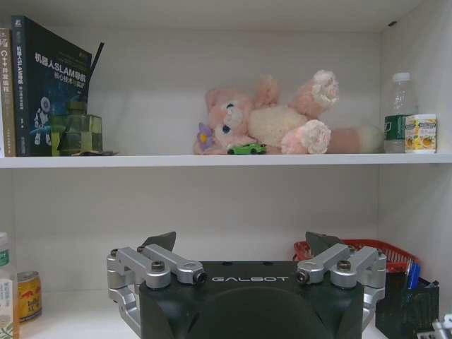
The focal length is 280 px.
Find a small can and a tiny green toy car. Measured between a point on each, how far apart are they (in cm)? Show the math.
Small can: at (30, 305), depth ≈ 58.1 cm
Tiny green toy car: at (253, 148), depth ≈ 55.2 cm
Offset in the image plane ≈ 56.9 cm
Depth offset = 58.1 − 55.2 = 2.9 cm
Straight-line distance = √(offset in the image plane² + depth offset²) = √(56.9² + 2.9²) = 57.0 cm
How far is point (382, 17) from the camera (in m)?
0.65
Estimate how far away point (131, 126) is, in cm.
70.5
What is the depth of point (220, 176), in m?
0.73
